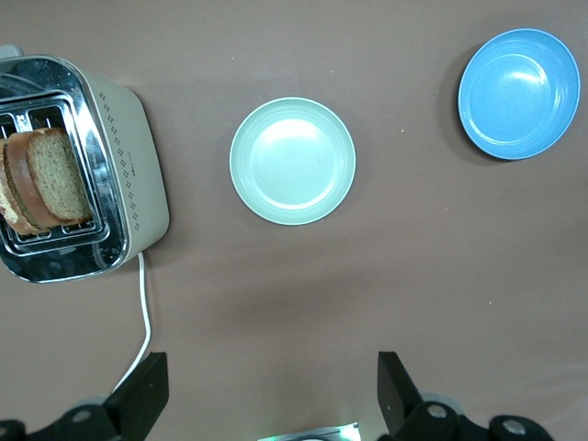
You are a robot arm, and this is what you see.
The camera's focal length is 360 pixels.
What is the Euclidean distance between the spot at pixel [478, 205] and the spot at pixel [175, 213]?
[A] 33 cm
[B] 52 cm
B
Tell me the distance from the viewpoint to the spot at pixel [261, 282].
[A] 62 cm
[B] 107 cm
A
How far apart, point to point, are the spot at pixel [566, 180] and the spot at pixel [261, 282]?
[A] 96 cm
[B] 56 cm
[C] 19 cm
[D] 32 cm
B
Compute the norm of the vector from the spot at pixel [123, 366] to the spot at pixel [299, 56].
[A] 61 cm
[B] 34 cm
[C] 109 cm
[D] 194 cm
A
